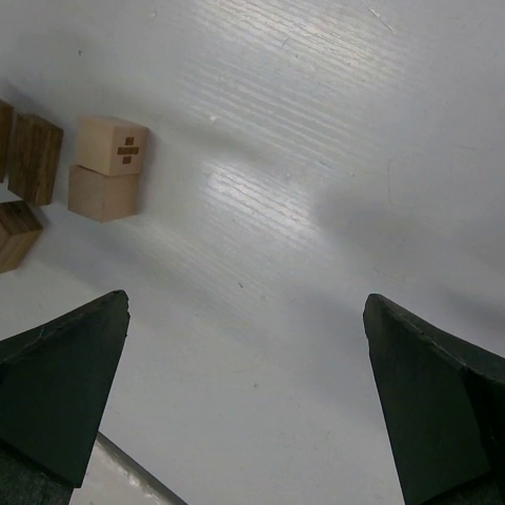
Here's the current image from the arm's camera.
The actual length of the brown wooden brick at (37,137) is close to 6.1 centimeters.
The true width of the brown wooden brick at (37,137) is 3.4 centimeters.
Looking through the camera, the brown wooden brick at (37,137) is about 28.2 centimeters away.
